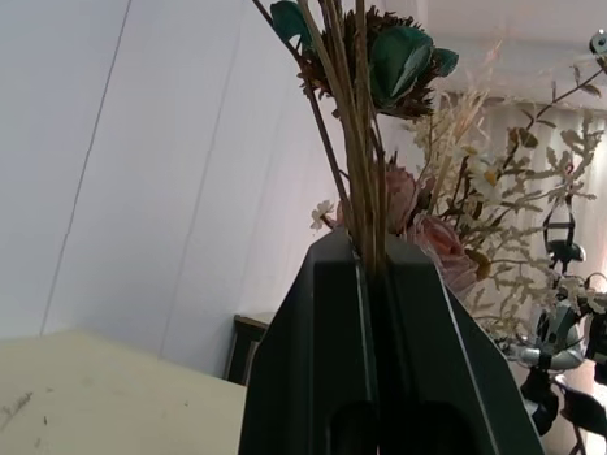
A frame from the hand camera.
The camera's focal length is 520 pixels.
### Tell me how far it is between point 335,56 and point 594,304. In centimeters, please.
Looks like 26.0 centimeters.

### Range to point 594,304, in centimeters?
Estimated at 28.5 centimeters.

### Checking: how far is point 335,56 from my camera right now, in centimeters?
Roughly 9.4 centimeters.

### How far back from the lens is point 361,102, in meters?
Point 361,102 sits about 0.091 meters away.

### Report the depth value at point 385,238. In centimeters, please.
8.4 centimeters from the camera.

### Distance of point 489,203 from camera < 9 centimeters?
No

